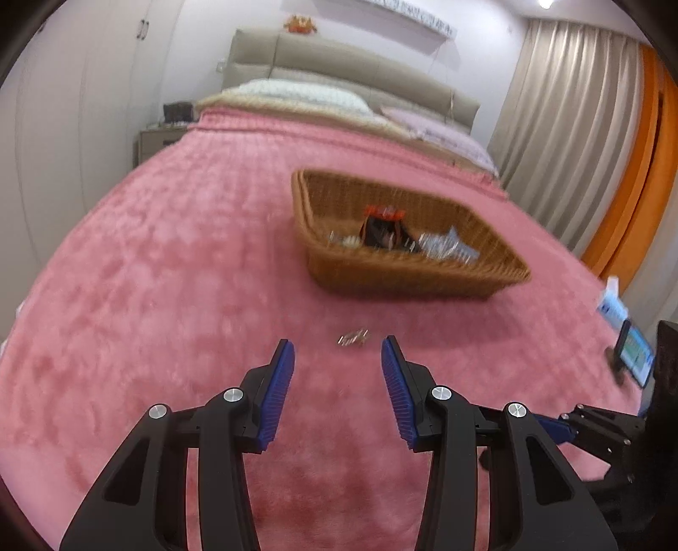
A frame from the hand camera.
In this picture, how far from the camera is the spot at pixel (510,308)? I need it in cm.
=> About 30.6 cm
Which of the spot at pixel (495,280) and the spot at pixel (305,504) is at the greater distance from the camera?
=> The spot at pixel (495,280)
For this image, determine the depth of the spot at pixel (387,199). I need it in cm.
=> About 35.2 cm
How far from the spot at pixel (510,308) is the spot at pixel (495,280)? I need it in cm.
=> About 10.8 cm
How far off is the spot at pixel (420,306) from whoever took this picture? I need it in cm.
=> About 25.4 cm
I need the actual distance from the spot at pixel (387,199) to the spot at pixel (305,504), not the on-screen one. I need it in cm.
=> About 35.4 cm
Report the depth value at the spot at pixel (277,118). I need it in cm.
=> About 93.7 cm
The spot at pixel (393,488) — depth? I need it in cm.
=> About 11.5 cm
